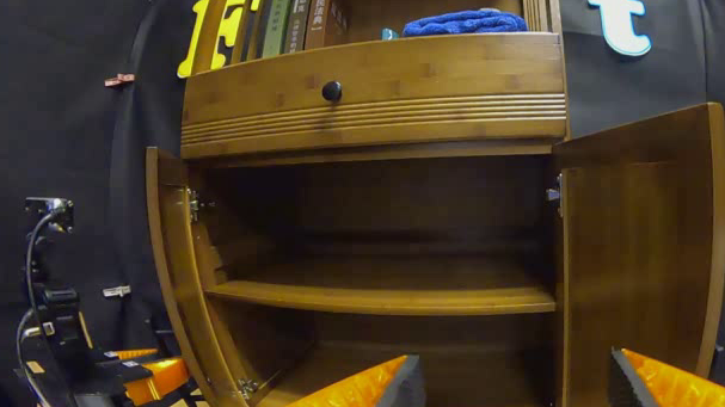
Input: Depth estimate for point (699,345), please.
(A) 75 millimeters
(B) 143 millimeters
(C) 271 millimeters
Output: (B) 143 millimeters
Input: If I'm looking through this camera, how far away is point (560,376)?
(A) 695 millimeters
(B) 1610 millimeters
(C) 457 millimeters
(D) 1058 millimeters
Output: (C) 457 millimeters
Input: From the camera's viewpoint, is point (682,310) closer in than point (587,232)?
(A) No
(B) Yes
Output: (B) Yes
